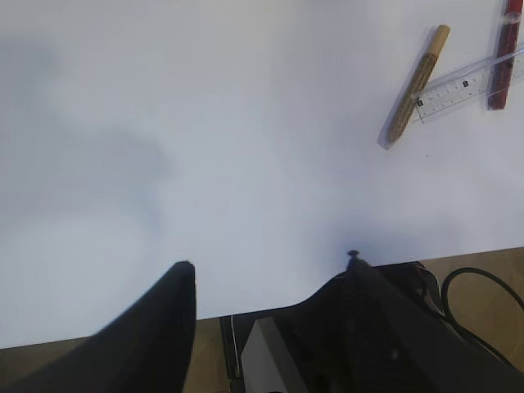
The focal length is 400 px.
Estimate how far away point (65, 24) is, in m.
0.35
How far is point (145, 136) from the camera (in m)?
0.35
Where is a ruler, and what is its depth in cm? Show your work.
Position in the image: (457, 89)
Endpoints: (466, 67), (478, 97)
Apparent size = √((478 - 466)² + (97 - 67)²) = 32 px
True size ≈ 3.1 cm
Depth = focal length × true size / apparent size = 400 × 3.1 / 32 = 38.8 cm
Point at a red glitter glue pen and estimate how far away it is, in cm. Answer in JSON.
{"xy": [501, 82], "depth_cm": 39.3}
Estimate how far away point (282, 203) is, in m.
0.37
